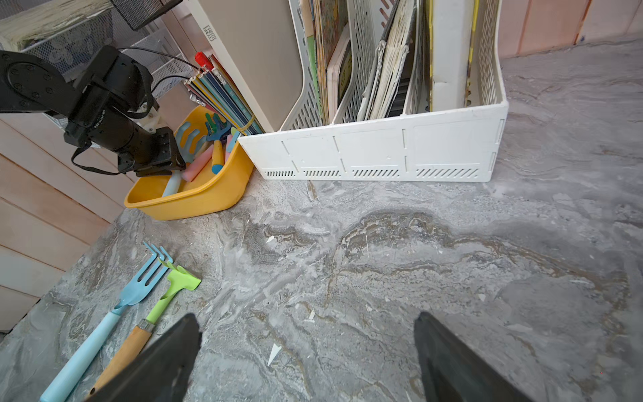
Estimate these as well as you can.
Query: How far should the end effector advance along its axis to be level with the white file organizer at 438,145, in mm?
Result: 179 millimeters
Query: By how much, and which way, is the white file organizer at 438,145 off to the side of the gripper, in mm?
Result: Right: 139 millimeters
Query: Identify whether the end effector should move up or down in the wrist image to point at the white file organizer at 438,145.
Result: Up
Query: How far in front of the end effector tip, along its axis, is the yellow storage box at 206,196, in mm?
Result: 266 millimeters
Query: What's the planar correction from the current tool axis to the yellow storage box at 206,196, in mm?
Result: Left: 169 millimeters, down: 73 millimeters
